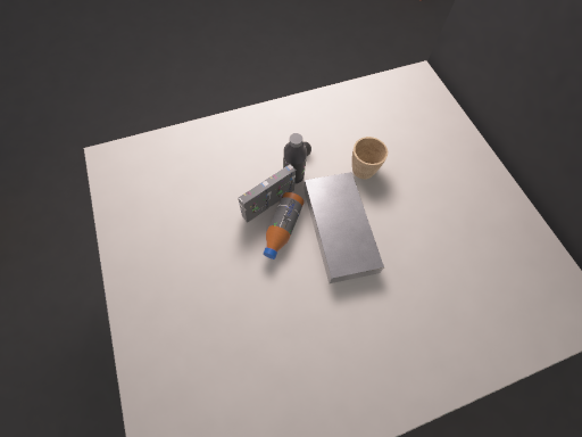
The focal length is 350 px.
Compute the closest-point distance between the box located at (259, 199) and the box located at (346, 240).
2.4 cm
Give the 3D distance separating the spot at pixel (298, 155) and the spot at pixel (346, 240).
22.1 cm
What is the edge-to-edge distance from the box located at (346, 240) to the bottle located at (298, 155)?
2.0 cm
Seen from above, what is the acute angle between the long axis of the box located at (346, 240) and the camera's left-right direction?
78°
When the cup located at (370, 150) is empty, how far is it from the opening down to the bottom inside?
8.1 cm
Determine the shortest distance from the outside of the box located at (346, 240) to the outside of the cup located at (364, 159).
1.6 cm
